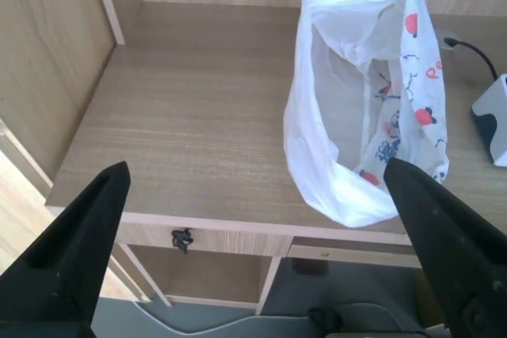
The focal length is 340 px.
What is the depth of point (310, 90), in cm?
34.0
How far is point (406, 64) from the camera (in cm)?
42.3
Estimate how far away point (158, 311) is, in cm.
100.0
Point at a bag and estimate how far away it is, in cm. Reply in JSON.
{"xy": [365, 120], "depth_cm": 46.4}
